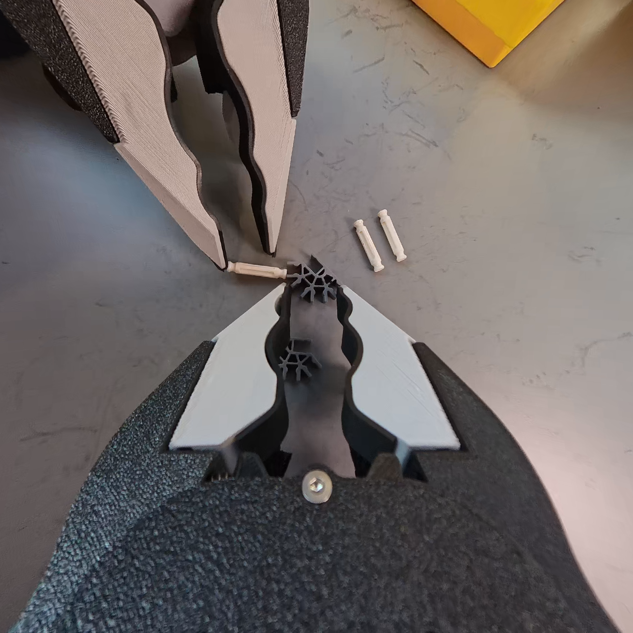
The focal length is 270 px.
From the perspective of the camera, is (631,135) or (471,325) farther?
(631,135)

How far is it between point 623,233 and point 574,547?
20.0 cm

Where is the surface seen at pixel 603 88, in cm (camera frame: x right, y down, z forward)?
(21.7, -17.2, 20.0)

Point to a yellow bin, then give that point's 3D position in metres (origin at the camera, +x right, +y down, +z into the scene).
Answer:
(486,30), at (0.112, -0.187, 0.174)

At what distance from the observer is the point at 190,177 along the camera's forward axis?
0.11m

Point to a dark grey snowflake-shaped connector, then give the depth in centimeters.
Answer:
(313, 279), 15.7 centimeters

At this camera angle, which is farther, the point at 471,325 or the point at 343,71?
the point at 343,71

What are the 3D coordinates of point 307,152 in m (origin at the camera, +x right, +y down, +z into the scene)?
(-0.006, -0.106, 0.172)

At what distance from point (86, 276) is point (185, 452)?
14.1 cm

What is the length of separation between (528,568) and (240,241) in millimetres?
165

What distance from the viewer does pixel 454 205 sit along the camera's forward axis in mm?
175

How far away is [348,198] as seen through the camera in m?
0.17

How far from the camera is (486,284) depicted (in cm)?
16.8

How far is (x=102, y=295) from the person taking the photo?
14.7cm

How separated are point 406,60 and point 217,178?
6.33 inches

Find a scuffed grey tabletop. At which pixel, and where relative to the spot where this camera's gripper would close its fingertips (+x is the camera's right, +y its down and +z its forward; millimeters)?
[479,308], offset (101, 10, 13)

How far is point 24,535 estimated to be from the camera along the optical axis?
0.13 m

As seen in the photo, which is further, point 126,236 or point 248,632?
point 126,236

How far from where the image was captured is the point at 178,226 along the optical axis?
0.16 metres

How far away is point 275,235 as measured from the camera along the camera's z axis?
0.479ft
